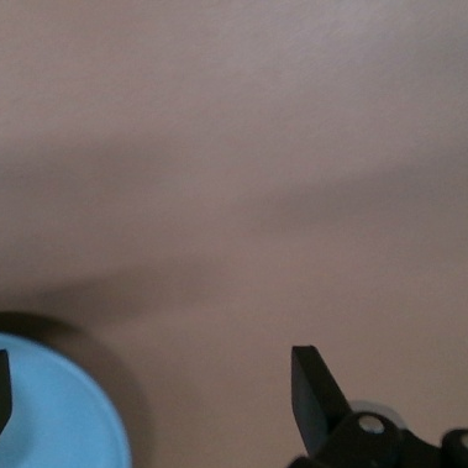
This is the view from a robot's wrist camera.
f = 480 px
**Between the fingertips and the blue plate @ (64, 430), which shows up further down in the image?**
In the image, the blue plate @ (64, 430) appears further down.

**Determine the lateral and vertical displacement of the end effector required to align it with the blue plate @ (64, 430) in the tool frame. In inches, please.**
2.8 inches left and 5.4 inches down in the tool frame.

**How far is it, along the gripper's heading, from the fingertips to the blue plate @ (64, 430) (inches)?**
6.2 inches ahead.

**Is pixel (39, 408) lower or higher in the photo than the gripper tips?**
In the photo, pixel (39, 408) appears lower than the gripper tips.

